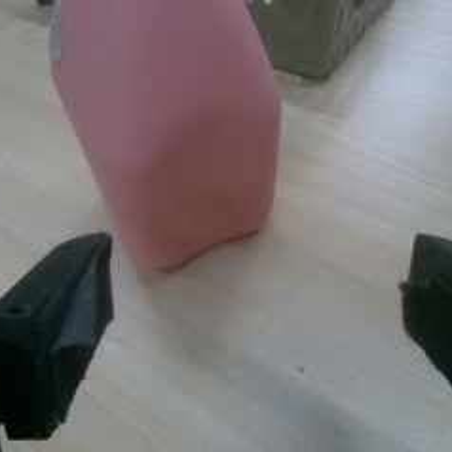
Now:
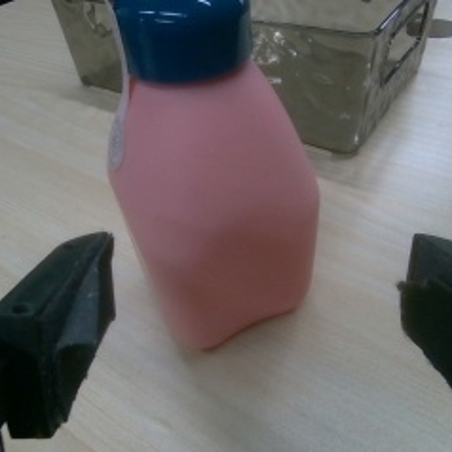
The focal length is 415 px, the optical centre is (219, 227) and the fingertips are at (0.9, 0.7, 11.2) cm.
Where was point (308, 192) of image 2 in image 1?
[268, 99]
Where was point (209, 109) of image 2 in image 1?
out of view
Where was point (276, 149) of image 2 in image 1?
[232, 46]
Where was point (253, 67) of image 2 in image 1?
out of view
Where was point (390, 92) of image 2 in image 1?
[365, 15]
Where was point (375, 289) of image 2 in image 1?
[338, 213]
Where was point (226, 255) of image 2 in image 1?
[181, 163]
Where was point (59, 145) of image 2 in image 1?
[12, 67]
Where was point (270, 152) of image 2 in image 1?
[226, 49]
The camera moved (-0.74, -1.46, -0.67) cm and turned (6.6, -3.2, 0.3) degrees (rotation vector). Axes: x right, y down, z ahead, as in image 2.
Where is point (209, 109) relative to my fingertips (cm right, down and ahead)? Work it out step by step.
In image 1: out of view, so can't triangulate
Depth: about 11.4 cm
Right of the camera = (x - centre x) * depth / focal length = (209 - 219) * 11.4 / 415 = -0.3 cm
Down from the camera = (y - centre y) * depth / focal length = (109 - 227) * 11.4 / 415 = -3.2 cm
Offset = (right, down, depth) - fingertips = (-0.3, -3.2, 11.4) - (0.9, 0.7, 11.2) = (-1.2, -3.9, 0.2) cm
Would closing now pinch that exact spot? no
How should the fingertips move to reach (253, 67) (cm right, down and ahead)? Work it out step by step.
In image 1: out of view, so can't triangulate
Depth: about 12.1 cm
Right of the camera = (x - centre x) * depth / focal length = (253 - 219) * 12.1 / 415 = 1.0 cm
Down from the camera = (y - centre y) * depth / focal length = (67 - 227) * 12.1 / 415 = -4.7 cm
Offset = (right, down, depth) - fingertips = (1.0, -4.7, 12.1) - (0.9, 0.7, 11.2) = (0.1, -5.4, 0.9) cm
Would closing now pinch that exact spot? no
